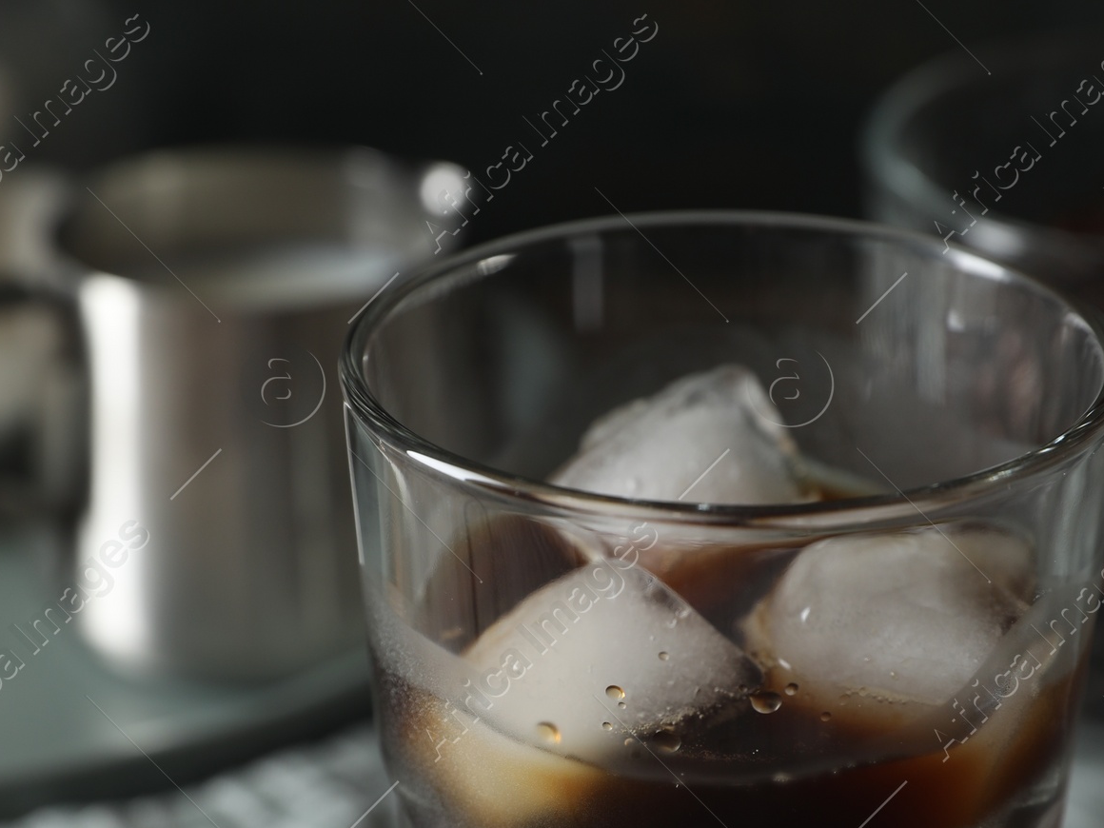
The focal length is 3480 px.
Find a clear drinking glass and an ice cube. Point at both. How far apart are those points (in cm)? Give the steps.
Clear drinking glass: at (728, 799), depth ≈ 35.1 cm
Ice cube: at (601, 664), depth ≈ 35.3 cm
Gap in the image plane ≈ 1.9 cm
Depth gap = 35.3 - 35.1 = 0.2 cm
Total distance = sqrt(gap in the image plane^2 + depth gap^2) = sqrt(1.9^2 + 0.2^2) = 1.9 cm
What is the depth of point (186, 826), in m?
0.50
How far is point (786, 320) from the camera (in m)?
0.40
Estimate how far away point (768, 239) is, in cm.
39.7
